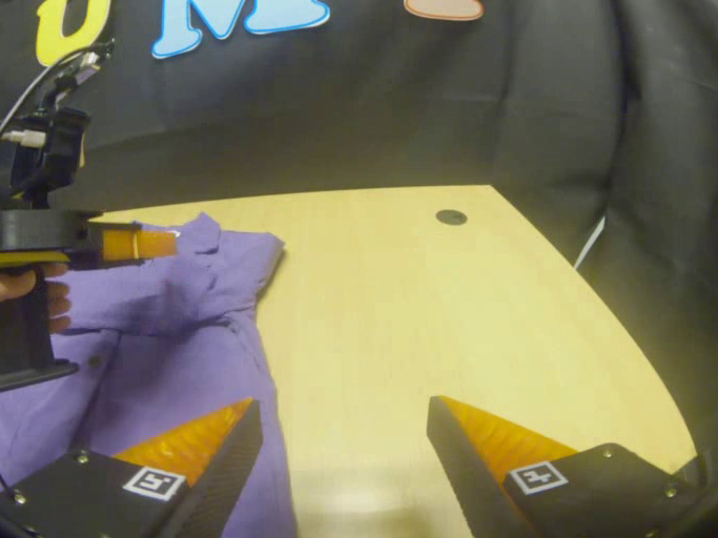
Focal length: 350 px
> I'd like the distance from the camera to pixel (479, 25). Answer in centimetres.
43.4
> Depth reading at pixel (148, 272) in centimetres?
41.7
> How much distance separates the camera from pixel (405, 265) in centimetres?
45.4
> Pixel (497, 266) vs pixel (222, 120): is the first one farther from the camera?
Nope
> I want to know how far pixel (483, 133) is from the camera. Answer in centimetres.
59.4
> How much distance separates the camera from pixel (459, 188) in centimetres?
66.6
